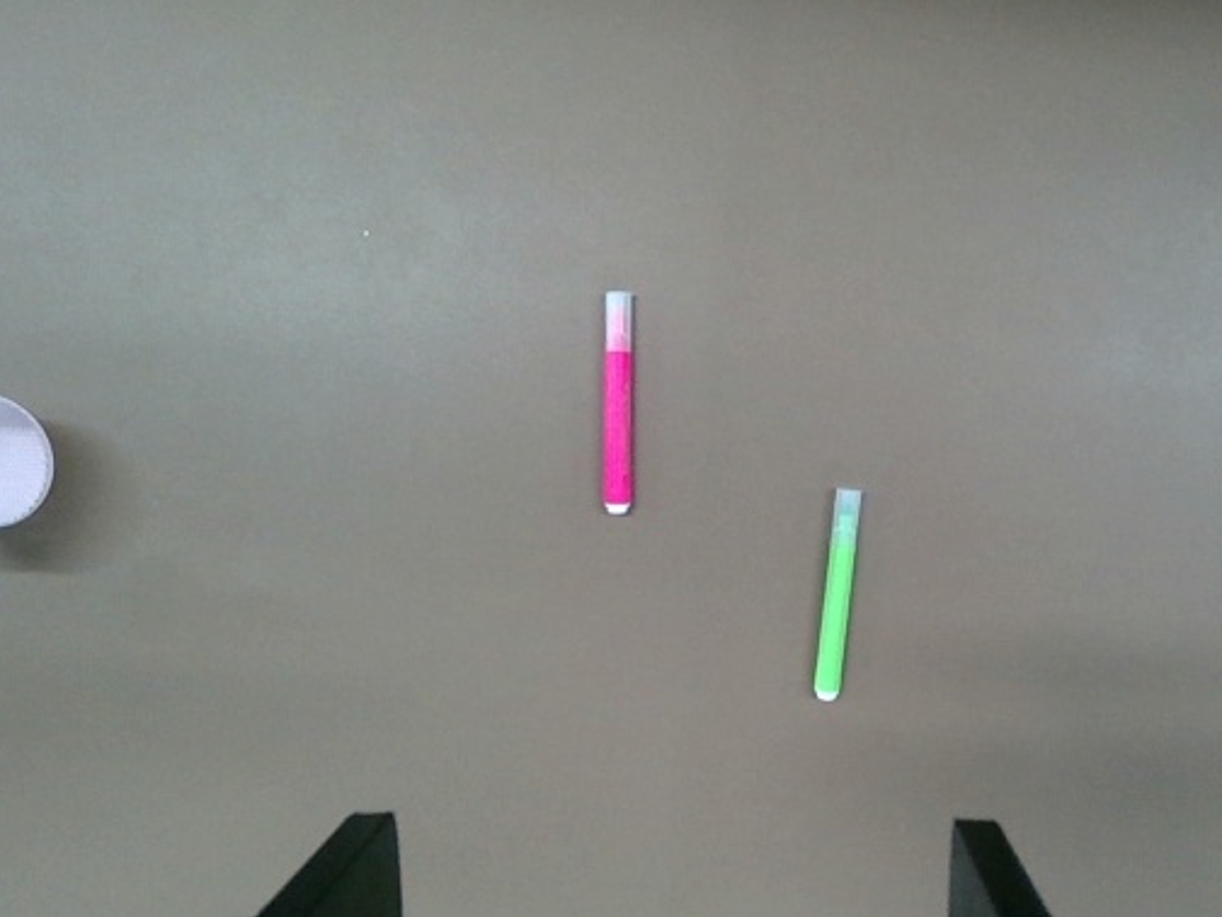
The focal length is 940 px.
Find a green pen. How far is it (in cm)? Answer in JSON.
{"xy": [837, 593], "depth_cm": 57.9}
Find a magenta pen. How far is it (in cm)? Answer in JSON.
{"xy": [617, 401], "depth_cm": 56.4}
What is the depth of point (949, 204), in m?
0.565
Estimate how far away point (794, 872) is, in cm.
60.5
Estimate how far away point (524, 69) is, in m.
0.553
